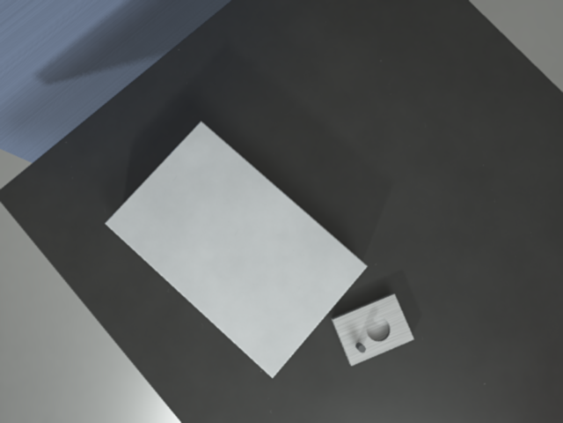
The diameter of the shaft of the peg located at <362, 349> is 0.7 cm.
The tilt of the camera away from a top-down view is 8 deg.
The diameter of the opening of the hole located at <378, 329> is 2.4 cm.
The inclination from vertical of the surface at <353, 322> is 90 deg.
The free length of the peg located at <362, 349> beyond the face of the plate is 1.8 cm.
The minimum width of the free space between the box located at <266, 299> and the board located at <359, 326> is 1.2 cm.
